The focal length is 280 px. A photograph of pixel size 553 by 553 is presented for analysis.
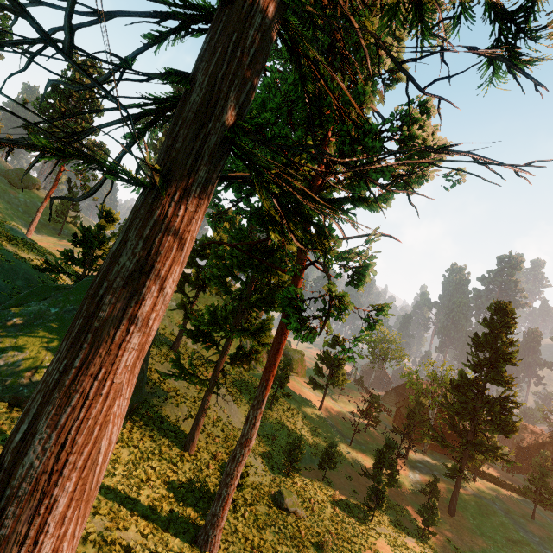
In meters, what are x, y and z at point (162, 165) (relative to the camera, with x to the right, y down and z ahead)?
(-2.14, -2.09, 5.20)

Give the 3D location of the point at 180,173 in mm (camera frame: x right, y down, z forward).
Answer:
(-1799, -1928, 5164)

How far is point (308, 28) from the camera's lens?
43.7 feet

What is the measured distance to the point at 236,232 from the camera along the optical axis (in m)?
19.2

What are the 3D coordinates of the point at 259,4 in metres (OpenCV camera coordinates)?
(-0.34, -5.50, 5.60)

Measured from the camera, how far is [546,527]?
32.6m

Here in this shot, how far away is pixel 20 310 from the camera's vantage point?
15.2 metres

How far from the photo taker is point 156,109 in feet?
19.3

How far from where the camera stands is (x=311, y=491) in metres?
22.8

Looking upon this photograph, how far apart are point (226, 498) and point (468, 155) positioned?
15222 millimetres

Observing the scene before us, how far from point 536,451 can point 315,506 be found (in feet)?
170

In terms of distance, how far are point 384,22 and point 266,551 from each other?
838 inches

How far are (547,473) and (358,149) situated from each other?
48353 millimetres

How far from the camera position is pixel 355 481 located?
2964 cm

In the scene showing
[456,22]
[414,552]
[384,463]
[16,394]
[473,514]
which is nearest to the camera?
[456,22]

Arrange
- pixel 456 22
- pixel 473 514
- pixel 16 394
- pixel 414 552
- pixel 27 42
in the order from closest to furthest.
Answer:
pixel 27 42 → pixel 456 22 → pixel 16 394 → pixel 414 552 → pixel 473 514

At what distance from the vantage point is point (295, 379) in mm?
51719

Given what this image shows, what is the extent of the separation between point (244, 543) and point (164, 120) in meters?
18.0

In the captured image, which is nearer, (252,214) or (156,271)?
(156,271)

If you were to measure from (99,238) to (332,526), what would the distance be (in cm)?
2680

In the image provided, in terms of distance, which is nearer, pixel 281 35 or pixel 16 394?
pixel 281 35

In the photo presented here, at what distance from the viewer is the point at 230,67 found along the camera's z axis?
5387 millimetres

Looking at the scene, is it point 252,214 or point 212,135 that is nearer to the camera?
point 212,135
